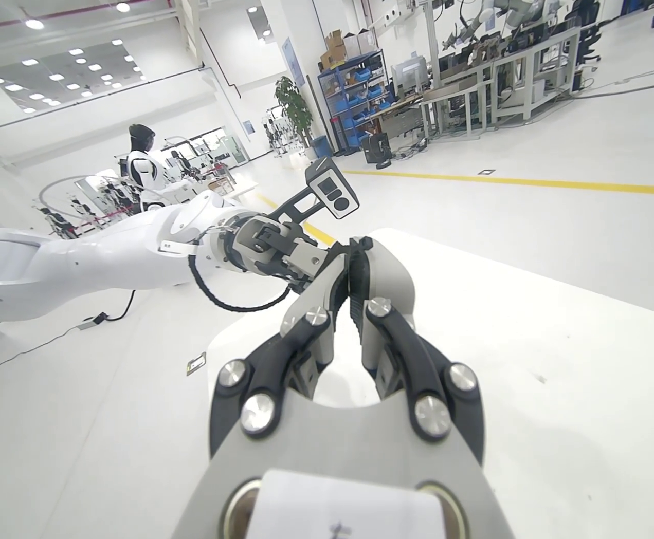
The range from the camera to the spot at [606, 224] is 1.1 m.
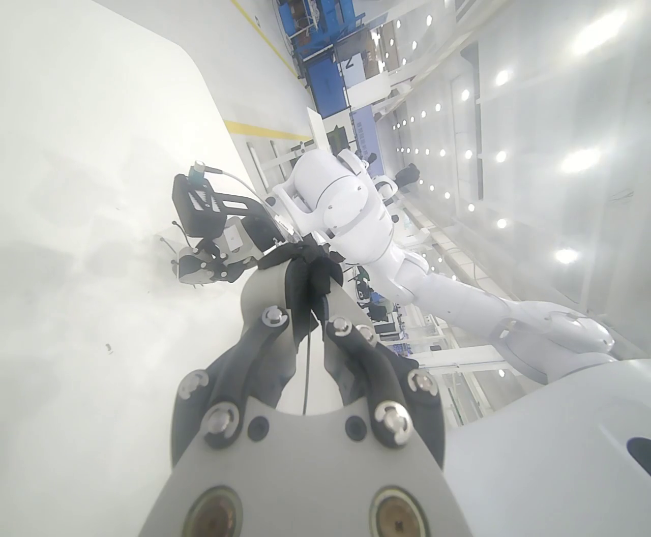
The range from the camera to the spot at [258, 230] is 0.3 m.
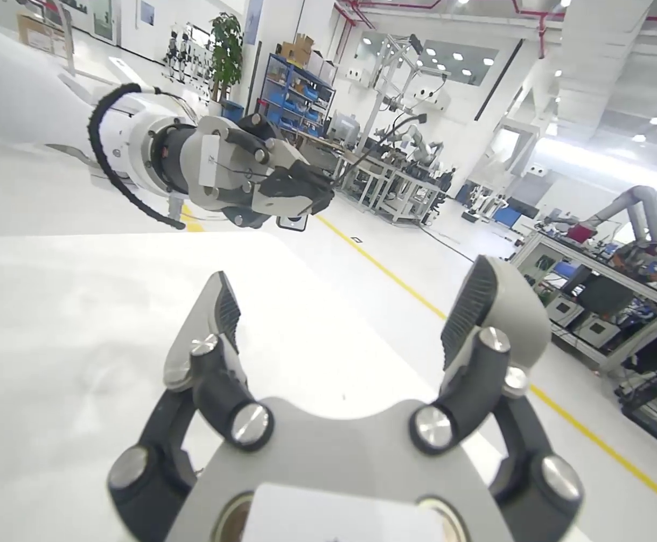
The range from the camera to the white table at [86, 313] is 0.4 m.
